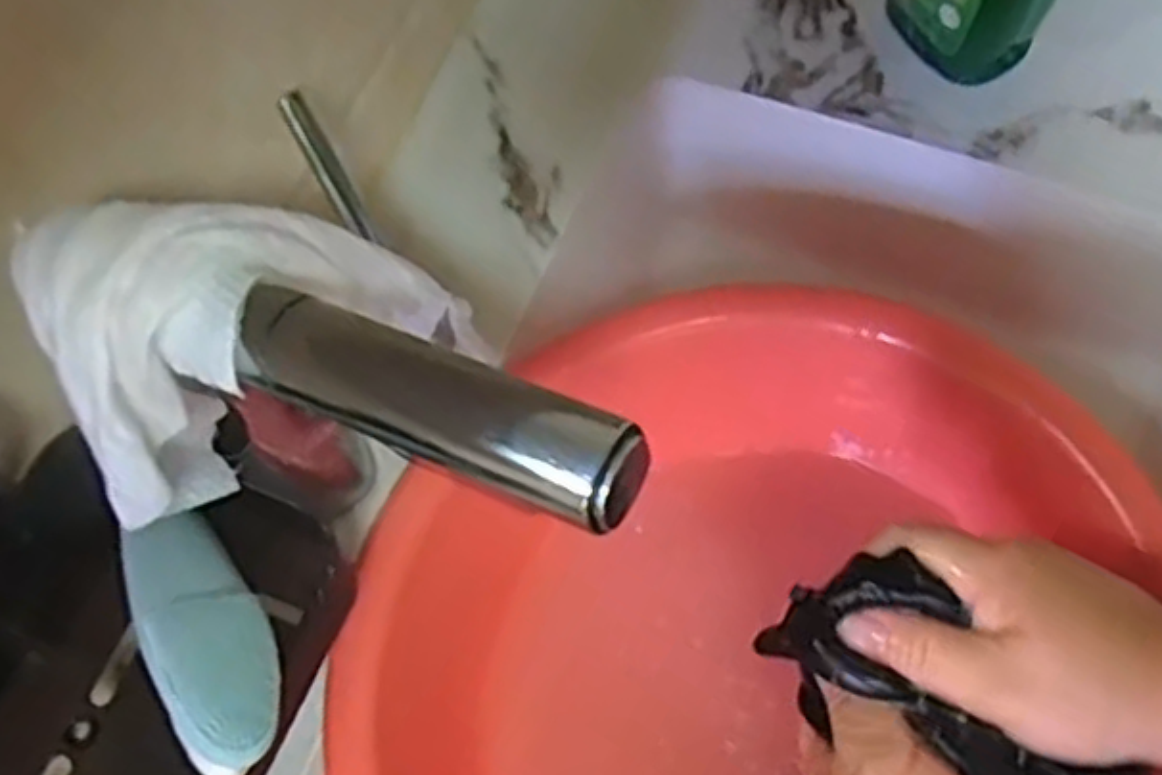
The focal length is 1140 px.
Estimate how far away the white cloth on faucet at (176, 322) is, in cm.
35.9
